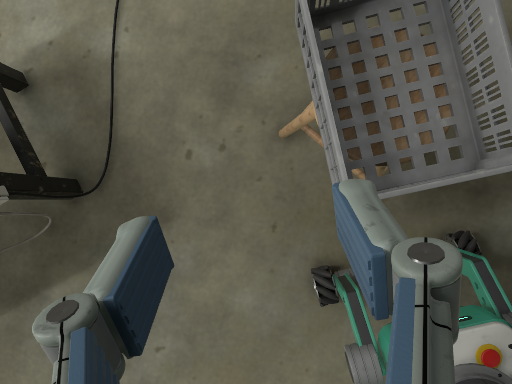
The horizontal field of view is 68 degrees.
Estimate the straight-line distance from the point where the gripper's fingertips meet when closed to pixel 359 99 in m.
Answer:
0.701

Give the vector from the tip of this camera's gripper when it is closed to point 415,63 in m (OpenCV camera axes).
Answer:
(0.322, -0.274, 0.627)

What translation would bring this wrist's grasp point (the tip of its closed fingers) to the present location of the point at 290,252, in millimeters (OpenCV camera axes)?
(107, 166, 1011)

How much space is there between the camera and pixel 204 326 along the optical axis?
45.59 inches

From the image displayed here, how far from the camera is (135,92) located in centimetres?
119.5

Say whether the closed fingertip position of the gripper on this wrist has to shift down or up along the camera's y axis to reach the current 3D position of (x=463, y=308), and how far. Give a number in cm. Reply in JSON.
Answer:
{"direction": "down", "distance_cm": 23.2}

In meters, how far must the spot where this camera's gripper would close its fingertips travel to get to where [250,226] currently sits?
1.029

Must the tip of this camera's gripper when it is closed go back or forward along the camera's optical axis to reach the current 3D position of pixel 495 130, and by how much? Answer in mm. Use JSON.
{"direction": "forward", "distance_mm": 538}

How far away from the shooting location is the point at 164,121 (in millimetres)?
1184

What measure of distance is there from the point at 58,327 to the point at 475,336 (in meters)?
0.806

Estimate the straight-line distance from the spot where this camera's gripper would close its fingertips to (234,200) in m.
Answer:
1.033

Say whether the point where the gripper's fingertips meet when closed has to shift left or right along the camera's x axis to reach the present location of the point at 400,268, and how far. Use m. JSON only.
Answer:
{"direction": "right", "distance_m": 0.034}

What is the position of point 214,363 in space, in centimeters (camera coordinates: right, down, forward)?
(-12.7, 52.5, 115.3)

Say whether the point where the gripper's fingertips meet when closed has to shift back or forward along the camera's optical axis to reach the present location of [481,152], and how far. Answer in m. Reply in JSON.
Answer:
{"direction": "forward", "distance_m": 0.601}

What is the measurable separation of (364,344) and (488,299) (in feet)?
0.923

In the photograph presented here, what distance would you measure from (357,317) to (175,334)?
0.599 meters

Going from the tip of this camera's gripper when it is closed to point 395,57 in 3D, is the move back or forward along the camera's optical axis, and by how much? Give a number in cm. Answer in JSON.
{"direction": "forward", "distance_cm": 63.1}

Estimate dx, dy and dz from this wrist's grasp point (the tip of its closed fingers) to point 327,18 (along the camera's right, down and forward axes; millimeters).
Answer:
(149, -372, 646)

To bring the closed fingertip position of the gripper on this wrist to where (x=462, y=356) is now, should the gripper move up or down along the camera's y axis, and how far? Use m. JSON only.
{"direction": "down", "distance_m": 0.293}

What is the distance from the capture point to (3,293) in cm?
122.4
